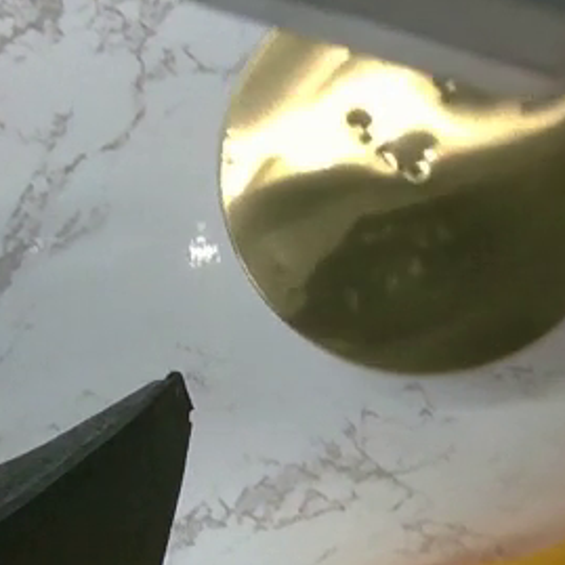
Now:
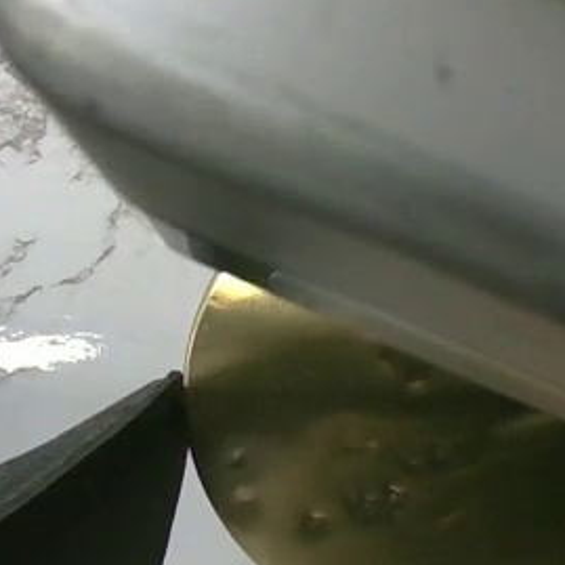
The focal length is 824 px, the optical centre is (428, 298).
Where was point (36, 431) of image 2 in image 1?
[105, 284]
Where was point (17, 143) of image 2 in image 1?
[39, 25]
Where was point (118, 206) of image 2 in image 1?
[142, 71]
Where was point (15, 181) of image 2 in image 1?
[44, 61]
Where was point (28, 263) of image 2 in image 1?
[70, 135]
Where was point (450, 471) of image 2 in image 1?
[472, 249]
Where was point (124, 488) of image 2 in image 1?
on the gripper
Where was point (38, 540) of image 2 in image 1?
on the gripper
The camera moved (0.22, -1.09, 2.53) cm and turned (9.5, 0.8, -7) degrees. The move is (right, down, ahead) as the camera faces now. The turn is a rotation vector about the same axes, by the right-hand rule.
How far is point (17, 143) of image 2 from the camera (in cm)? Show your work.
In image 1: (39, 25)
Lens distortion: small
Corrected for the turn = (39, 25) rotated by (-9.5, -0.8, 7) degrees = (69, 125)
Disparity in x = 69 - 17 = 52 px
Pixels from centre = 69 - 428 = -359 px
Depth = (focal length * move right - pixels from centre * move ahead) / disparity = (824 * 0.22 - (-359) * 2.53) / 52 = (181.28 - (-908.27)) / 52 = 1089.55 / 52 = 21.0 cm
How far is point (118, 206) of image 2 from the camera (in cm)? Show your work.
In image 1: (142, 71)
Lens distortion: small
Corrected for the turn = (142, 71) rotated by (-9.5, -0.8, 7) degrees = (160, 179)
Disparity in x = 160 - 118 = 42 px
Pixels from centre = 160 - 428 = -268 px
Depth = (focal length * move right - pixels from centre * move ahead) / disparity = (824 * 0.22 - (-268) * 2.53) / 42 = (181.28 - (-678.04)) / 42 = 859.32 / 42 = 20.5 cm
